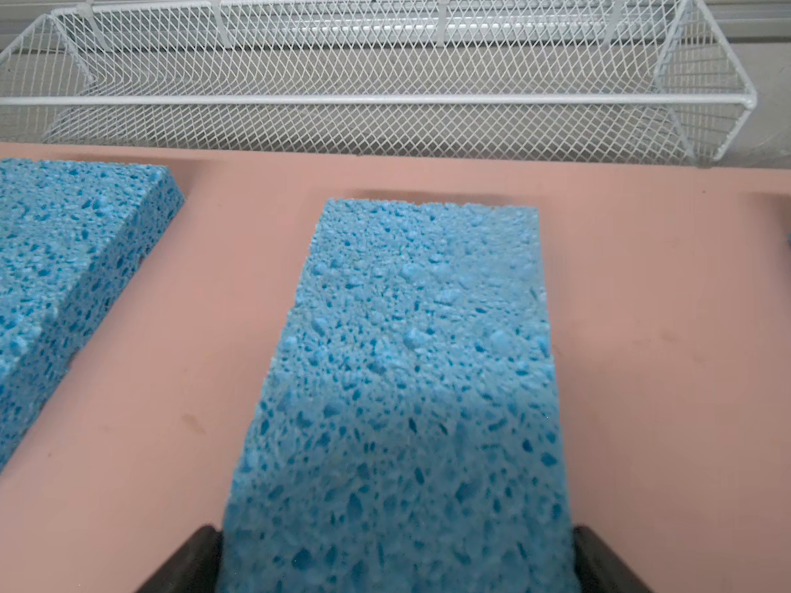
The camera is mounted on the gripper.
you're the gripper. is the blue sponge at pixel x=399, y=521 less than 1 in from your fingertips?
Yes
